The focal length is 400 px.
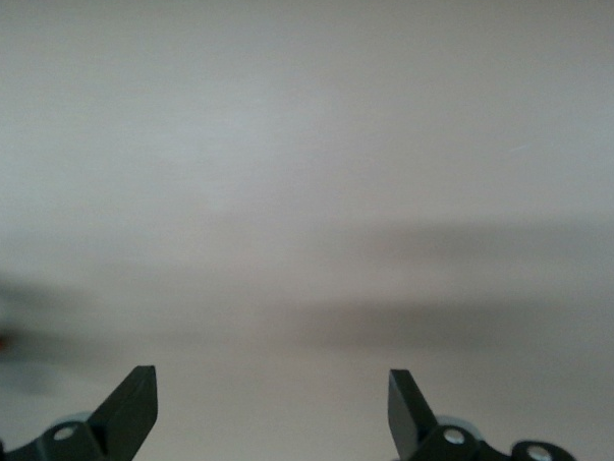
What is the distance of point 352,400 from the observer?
0.36 meters

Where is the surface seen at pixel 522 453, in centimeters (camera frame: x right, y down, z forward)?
(5.3, 5.5, 9.7)

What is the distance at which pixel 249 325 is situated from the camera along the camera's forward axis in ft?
1.20

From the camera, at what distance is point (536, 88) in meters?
0.31

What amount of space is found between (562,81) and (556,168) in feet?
0.22

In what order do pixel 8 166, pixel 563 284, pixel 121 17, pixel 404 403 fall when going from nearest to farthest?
1. pixel 404 403
2. pixel 563 284
3. pixel 121 17
4. pixel 8 166

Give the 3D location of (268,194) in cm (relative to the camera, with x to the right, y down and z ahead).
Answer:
(-3.4, -3.2, 35.0)

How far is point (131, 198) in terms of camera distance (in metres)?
0.37

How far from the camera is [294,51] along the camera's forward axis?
1.089ft

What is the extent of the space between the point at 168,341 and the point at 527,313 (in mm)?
327

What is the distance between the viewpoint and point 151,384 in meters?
0.14

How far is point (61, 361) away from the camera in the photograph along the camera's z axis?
0.40 metres

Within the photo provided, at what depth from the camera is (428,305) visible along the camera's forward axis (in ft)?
1.13

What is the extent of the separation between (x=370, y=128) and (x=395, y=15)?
91mm

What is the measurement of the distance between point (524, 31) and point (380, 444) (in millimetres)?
373

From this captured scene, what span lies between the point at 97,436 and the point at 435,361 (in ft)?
0.98

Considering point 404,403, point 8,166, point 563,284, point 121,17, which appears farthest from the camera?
point 8,166

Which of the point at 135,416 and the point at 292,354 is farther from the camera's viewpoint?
the point at 292,354

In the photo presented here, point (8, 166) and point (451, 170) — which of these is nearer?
point (451, 170)

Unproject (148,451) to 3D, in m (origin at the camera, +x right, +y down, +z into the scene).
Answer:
(-0.163, 0.227, 0.398)

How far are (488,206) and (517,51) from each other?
4.84 inches

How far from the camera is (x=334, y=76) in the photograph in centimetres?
33.0

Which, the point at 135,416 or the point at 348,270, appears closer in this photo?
the point at 135,416
